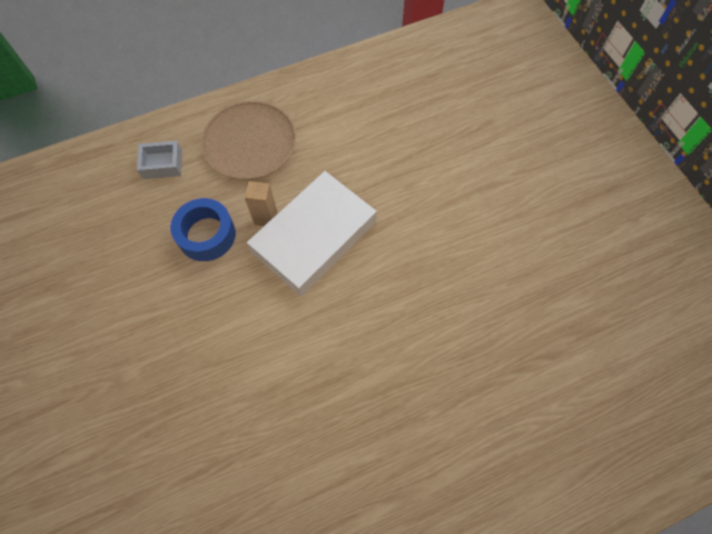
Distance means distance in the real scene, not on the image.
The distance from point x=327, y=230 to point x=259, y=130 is 12.2 inches.
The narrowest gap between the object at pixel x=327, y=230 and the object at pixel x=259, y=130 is 3.5 inches.
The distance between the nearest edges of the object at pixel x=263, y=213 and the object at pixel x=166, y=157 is 7.3 inches.
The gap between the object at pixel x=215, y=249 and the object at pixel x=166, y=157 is 3.9 inches.
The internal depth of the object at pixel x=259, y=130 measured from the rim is 0.6 inches.
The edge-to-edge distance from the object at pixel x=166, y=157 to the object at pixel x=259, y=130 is 1.8 inches.
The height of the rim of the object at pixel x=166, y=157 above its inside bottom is 1.0 inches.
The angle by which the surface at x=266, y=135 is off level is 0°.
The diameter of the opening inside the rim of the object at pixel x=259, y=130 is 7.5 inches.
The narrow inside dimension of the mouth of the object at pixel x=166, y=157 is 1.9 inches.
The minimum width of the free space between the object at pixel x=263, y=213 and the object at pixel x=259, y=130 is 2.6 inches.
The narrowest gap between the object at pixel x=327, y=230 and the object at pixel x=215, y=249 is 1.6 inches.
